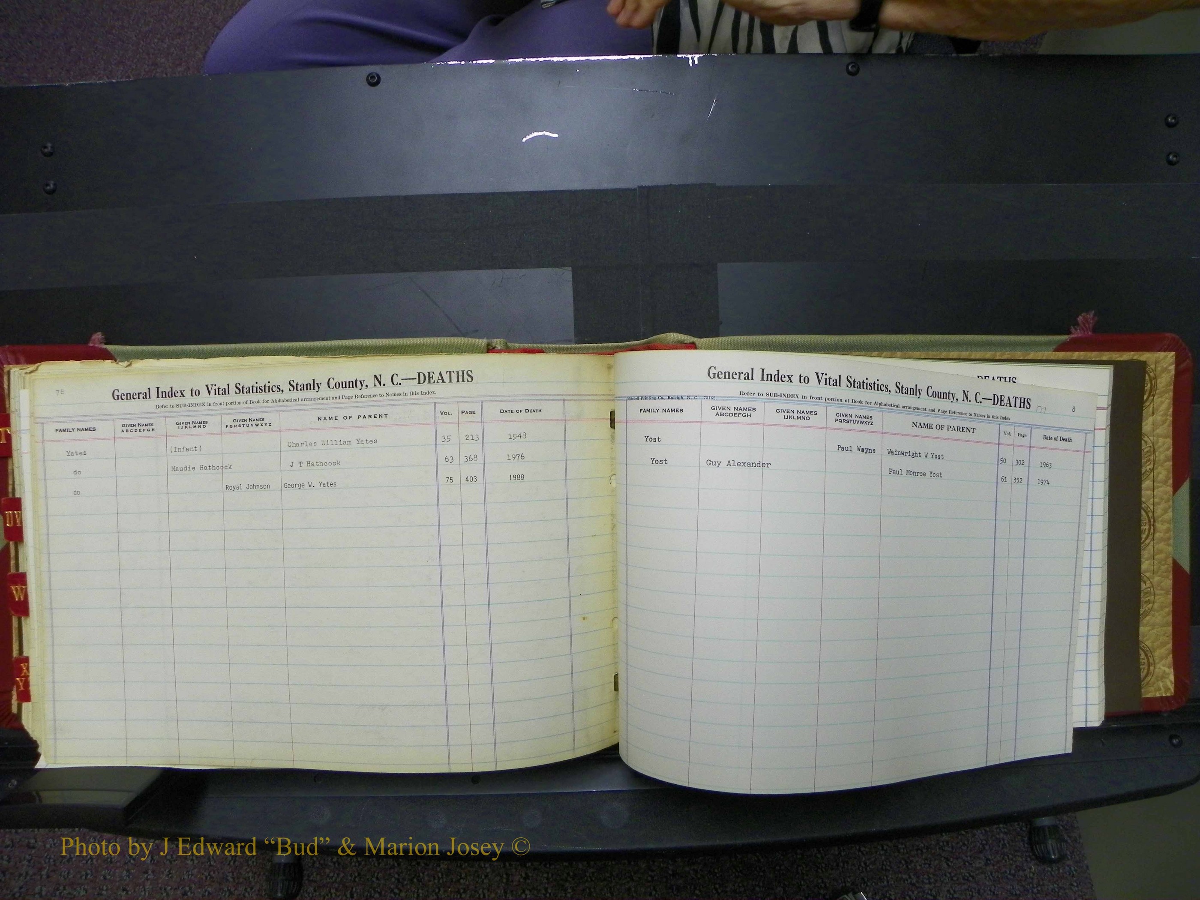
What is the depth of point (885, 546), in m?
0.476
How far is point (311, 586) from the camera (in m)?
0.487
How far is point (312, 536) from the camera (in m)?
0.487
